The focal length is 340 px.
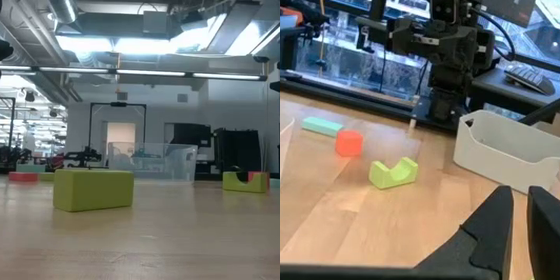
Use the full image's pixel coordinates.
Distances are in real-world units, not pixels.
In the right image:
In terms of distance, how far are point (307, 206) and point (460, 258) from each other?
1.288 ft

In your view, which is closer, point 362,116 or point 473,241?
point 473,241

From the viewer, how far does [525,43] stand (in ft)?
11.235

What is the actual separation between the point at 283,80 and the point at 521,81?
784mm

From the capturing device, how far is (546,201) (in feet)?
0.279

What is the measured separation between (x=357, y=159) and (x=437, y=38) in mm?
242

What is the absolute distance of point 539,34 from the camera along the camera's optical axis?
3377 mm

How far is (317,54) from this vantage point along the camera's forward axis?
9.988 ft

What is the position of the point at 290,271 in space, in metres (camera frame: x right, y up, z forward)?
(-0.013, -0.014, 0.038)

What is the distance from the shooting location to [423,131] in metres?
0.741

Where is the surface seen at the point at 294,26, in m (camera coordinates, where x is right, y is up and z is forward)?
(-0.694, 0.642, 2.102)

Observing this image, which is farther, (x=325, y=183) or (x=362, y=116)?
(x=362, y=116)

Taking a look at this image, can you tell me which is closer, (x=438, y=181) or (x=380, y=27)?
(x=438, y=181)

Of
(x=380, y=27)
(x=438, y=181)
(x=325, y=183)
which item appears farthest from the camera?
(x=380, y=27)

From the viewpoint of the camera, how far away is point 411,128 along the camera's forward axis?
74.6cm

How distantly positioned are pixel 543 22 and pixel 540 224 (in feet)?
12.122

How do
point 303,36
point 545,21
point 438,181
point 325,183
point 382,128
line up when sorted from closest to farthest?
point 325,183 → point 438,181 → point 382,128 → point 303,36 → point 545,21

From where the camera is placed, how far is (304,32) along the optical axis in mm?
2218

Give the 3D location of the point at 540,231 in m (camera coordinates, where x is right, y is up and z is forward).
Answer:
(0.029, -0.022, 0.078)

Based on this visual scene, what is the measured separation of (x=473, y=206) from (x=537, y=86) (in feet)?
2.744

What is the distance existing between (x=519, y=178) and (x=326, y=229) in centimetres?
31.3

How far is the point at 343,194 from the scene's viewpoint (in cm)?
46.6

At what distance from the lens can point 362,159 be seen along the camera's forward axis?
565 millimetres
